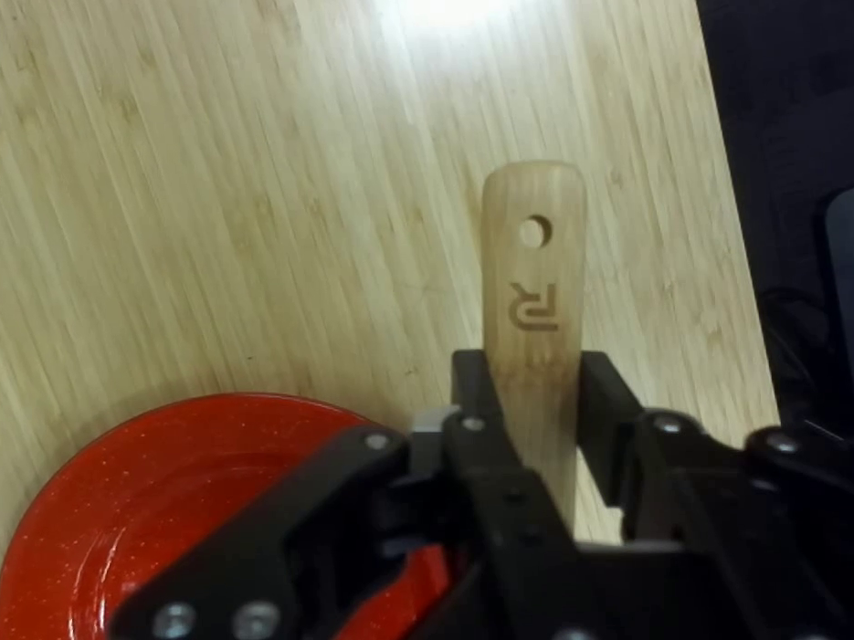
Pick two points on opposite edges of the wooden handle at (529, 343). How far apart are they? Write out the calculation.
Actual size ≈ 2.3 cm
Endpoints: (483, 342), (581, 346)
Apparent size = sqrt((581 - 483)^2 + (346 - 342)^2) = 98 px
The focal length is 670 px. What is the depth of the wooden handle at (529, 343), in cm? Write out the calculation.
Depth = focal length * actual size / apparent size = 670 * 2.3 / 98 = 15.7 cm
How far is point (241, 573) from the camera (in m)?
0.09
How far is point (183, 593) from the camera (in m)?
0.08
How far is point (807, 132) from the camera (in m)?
1.20
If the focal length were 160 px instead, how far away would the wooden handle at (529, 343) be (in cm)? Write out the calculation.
Depth = focal length * actual size / apparent size = 160 * 2.3 / 98 = 3.8 cm
